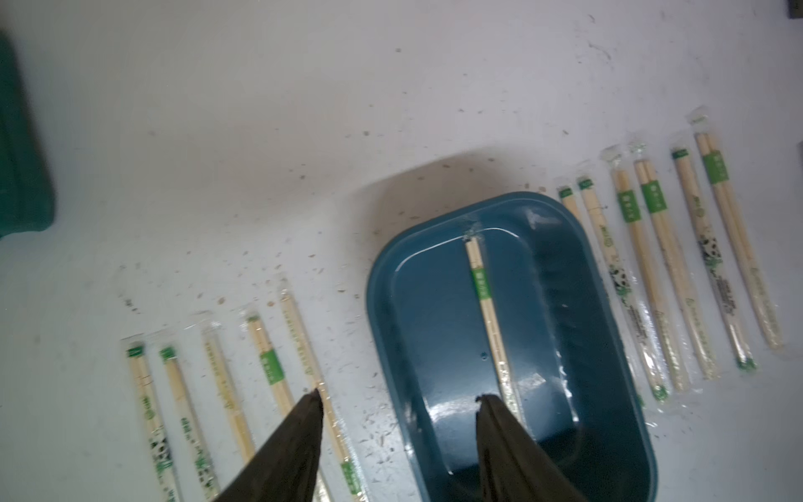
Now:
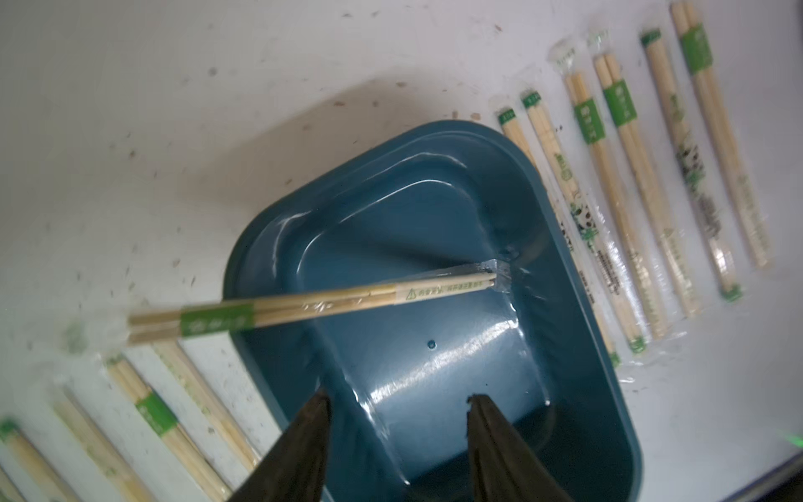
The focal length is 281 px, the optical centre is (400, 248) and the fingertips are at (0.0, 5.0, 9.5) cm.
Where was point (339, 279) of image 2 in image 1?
[422, 293]
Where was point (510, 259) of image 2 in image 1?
[555, 297]
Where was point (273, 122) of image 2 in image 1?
[399, 171]
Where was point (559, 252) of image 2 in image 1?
[598, 297]
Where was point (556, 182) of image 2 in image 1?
[599, 246]
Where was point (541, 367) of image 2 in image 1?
[572, 393]
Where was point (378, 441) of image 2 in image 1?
[432, 431]
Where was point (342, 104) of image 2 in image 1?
[448, 166]
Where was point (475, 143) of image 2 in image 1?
[540, 209]
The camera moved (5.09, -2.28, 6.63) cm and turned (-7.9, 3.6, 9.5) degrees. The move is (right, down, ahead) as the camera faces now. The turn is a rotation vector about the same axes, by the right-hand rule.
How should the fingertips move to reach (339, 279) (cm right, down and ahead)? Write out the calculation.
Same point in image 1: (422, 293)
Lens distortion: small
Corrected for the turn = (422, 293) rotated by (7.9, -3.6, -9.5) degrees = (408, 251)
Shift in x = 408 − 339 = 69 px
Pixels from centre = 408 − 400 = 8 px
Depth = (focal length × move right − pixels from centre × move ahead) ÷ shift = (281 × 5.09 − 8 × 6.63) ÷ 69 = (1430.29 − 53.04) ÷ 69 = 1377.25 ÷ 69 = 20.0 cm
Right of the camera ≈ -4.3 cm
Down from the camera ≈ 2.0 cm
From the fingertips = (right, down, depth) − fingertips = (-4.3, 2.0, 20.0) − (0.0, 5.0, 9.5) = (-4.3, -3.0, 10.5) cm
Between the fingers? no
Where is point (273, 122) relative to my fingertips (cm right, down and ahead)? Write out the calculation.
Same point in image 1: (399, 171)
Lens distortion: small
Corrected for the turn = (399, 171) rotated by (7.9, -3.6, -9.5) degrees = (364, 130)
Shift in x = 364 − 273 = 91 px
Pixels from centre = 364 − 400 = -36 px
Depth = (focal length × move right − pixels from centre × move ahead) ÷ shift = (281 × 5.09 − (-36) × 6.63) ÷ 91 = (1430.29 − (-238.68)) ÷ 91 = 1668.97 ÷ 91 = 18.3 cm
Right of the camera ≈ -8.3 cm
Down from the camera ≈ -7.7 cm
From the fingertips = (right, down, depth) − fingertips = (-8.3, -7.7, 18.3) − (0.0, 5.0, 9.5) = (-8.3, -12.7, 8.8) cm
Between the fingers? no
